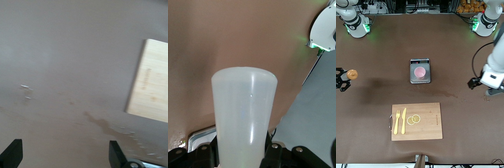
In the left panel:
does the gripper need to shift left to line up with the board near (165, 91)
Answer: Nope.
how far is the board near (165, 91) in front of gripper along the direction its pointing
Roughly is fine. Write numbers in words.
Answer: Thirty-one centimetres.
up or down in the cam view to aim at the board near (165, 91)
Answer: Up.
